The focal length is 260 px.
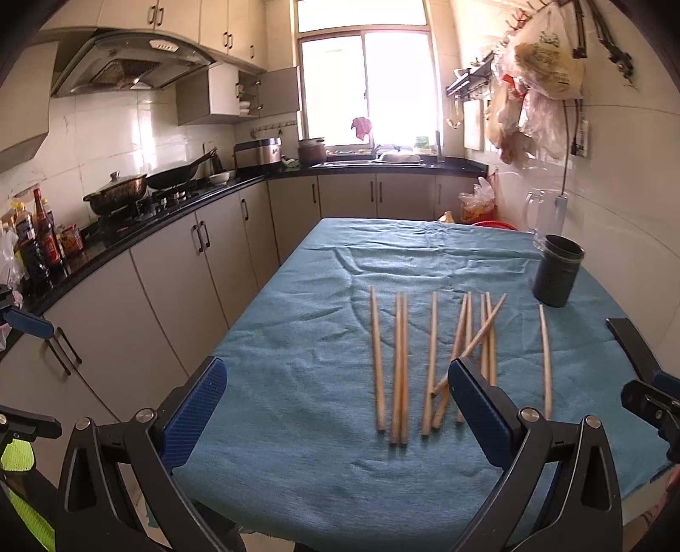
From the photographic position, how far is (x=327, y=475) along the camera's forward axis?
0.164 m

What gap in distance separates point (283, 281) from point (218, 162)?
5.363ft

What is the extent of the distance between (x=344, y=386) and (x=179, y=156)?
6.127 feet

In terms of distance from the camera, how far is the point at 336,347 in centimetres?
30.0

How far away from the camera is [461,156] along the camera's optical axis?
1.724m

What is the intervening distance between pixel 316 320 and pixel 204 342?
3.273 feet

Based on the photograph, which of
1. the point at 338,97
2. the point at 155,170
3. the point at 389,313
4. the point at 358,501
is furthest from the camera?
the point at 338,97

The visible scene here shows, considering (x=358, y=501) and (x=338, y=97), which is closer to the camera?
(x=358, y=501)

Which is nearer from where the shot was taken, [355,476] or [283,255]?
[355,476]

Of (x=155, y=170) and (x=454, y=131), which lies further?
(x=454, y=131)

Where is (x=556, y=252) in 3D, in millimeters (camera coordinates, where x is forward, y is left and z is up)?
(297, -338, 47)

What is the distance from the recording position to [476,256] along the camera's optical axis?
0.493 metres

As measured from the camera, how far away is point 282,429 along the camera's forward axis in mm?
204

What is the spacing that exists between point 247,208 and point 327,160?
0.912 m

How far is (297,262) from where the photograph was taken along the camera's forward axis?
19.60 inches

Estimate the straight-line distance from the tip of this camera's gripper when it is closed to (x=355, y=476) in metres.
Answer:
0.120

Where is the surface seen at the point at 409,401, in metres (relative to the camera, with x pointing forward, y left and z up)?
(0.226, -0.068, -0.113)

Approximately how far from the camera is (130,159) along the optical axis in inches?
39.11

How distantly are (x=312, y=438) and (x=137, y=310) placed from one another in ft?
2.776

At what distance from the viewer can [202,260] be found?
1.069 m

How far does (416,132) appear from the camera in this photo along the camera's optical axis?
5.953ft

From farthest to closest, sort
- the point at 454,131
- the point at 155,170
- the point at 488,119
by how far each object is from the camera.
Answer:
the point at 454,131
the point at 155,170
the point at 488,119

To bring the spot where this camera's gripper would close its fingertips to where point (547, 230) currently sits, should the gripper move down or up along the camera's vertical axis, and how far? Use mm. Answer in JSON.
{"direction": "up", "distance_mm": 169}

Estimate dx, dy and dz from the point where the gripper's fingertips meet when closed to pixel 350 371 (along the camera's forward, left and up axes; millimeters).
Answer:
(135, -13, -59)

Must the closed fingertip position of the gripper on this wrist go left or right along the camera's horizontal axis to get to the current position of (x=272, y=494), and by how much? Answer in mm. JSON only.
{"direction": "left", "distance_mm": 50}

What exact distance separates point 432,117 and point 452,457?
2.249 m

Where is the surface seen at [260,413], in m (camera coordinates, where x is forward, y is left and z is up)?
(0.219, 0.073, -0.124)
